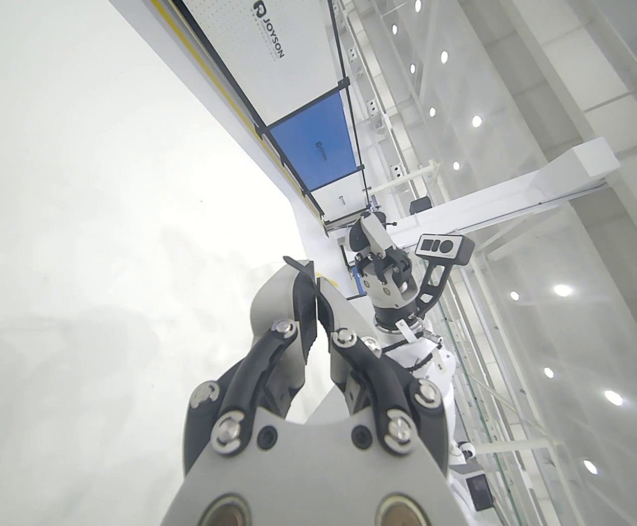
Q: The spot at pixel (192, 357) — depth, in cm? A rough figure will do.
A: 23cm.
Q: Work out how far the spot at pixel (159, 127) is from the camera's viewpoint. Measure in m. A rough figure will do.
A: 0.28m.
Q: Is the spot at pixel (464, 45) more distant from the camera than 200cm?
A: Yes.
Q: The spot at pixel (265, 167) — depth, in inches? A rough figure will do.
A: 89in.
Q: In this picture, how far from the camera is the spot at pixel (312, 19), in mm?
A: 1534mm.
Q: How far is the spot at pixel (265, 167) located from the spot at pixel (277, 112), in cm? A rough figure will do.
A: 51cm.
